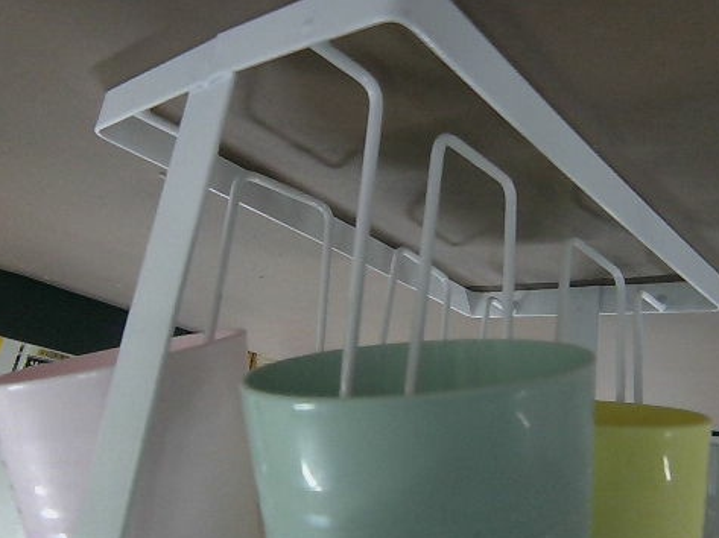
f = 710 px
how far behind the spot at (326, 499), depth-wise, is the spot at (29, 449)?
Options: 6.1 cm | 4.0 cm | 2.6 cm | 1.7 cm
6.1 cm
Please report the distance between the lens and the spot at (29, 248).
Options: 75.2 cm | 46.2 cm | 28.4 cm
46.2 cm
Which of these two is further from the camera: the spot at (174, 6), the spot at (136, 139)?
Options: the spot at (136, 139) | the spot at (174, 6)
the spot at (136, 139)
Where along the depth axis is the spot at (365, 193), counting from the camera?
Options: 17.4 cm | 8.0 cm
17.4 cm
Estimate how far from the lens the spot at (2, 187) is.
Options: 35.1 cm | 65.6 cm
35.1 cm
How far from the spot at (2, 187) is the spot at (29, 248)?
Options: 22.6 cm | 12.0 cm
12.0 cm
